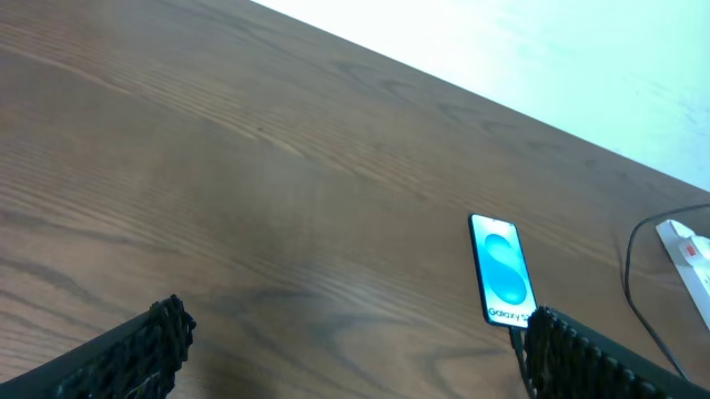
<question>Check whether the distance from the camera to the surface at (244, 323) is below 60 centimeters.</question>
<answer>Yes.</answer>
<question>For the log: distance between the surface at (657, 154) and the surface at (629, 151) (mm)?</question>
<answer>~60 millimeters.</answer>
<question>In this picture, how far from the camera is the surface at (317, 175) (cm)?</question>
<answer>~46.5 centimeters.</answer>
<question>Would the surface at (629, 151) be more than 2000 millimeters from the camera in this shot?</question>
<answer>No.</answer>
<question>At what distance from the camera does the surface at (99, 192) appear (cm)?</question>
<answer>~35.6 centimeters.</answer>
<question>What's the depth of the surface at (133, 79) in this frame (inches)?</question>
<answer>~18.1 inches.</answer>
